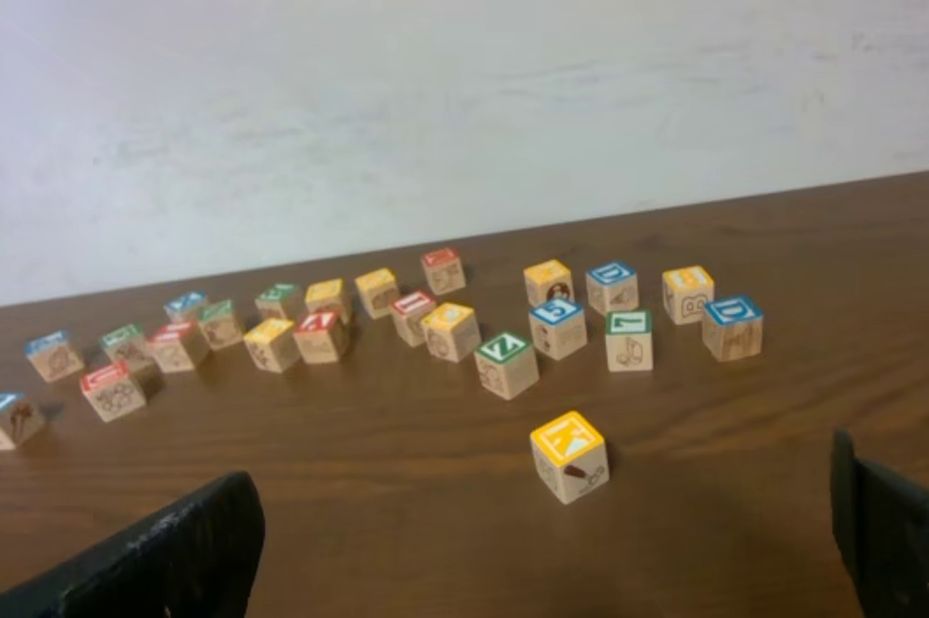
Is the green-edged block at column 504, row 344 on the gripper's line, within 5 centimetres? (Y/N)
N

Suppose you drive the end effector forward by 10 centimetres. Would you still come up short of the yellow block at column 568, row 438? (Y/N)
Y

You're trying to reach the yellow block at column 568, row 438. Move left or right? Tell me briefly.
Right!

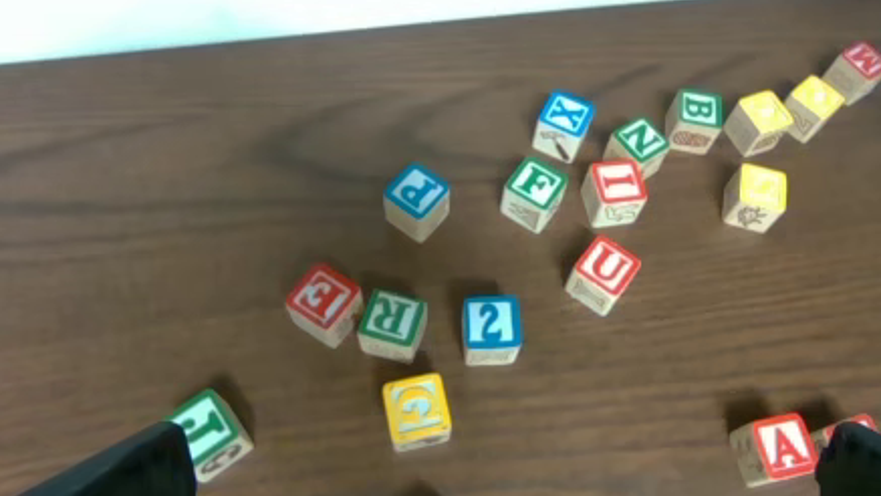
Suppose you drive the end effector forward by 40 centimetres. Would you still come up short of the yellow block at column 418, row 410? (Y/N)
N

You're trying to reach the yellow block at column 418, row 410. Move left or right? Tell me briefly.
Left!

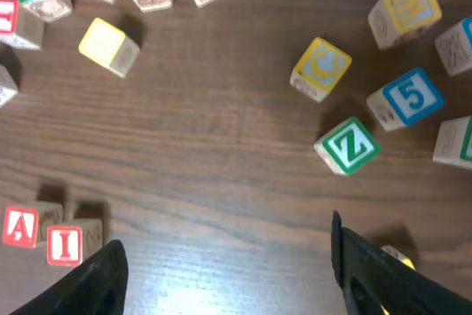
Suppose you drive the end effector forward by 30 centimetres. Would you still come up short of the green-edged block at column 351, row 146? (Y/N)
N

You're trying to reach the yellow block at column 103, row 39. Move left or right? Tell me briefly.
Left!

